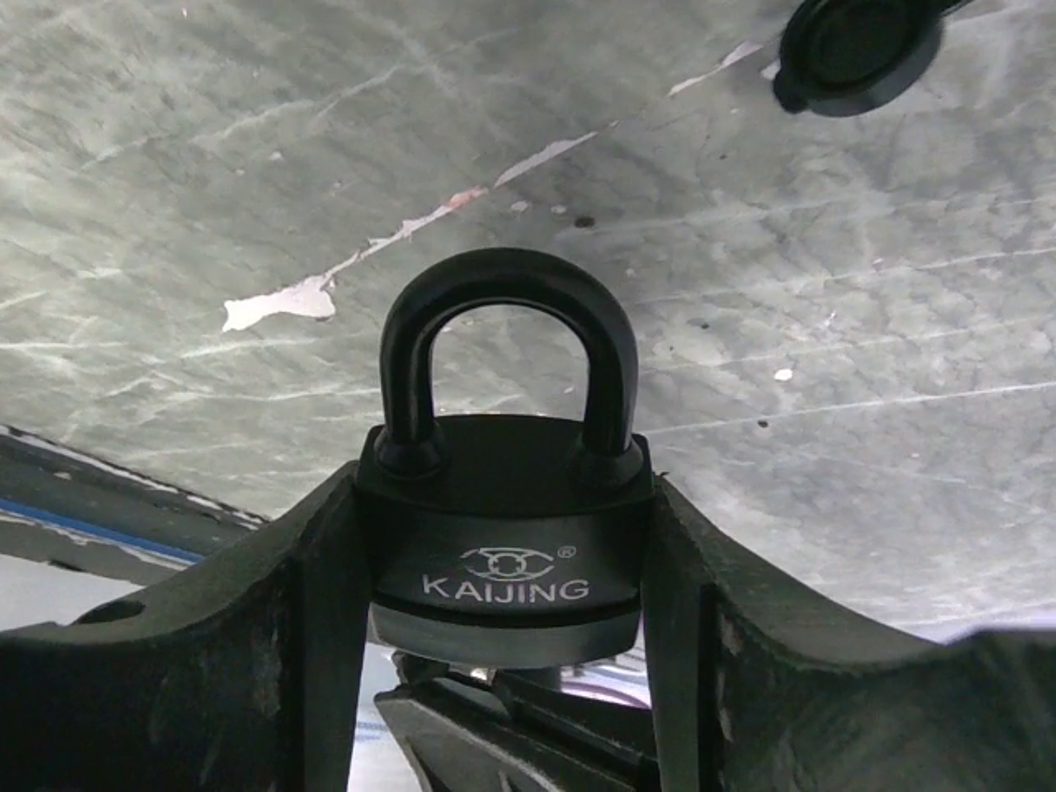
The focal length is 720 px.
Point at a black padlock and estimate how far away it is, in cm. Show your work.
Location: (504, 499)
Edge pixels: (360, 458), (649, 458)
Span in the image = 649 - 360 = 289 px
True span ≈ 5.4 cm
Distance from the camera = focal length · true span / span in the image = 720 · 5.4 / 289 = 13.5 cm
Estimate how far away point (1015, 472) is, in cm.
30.7
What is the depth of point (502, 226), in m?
0.166
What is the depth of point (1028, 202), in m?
0.166
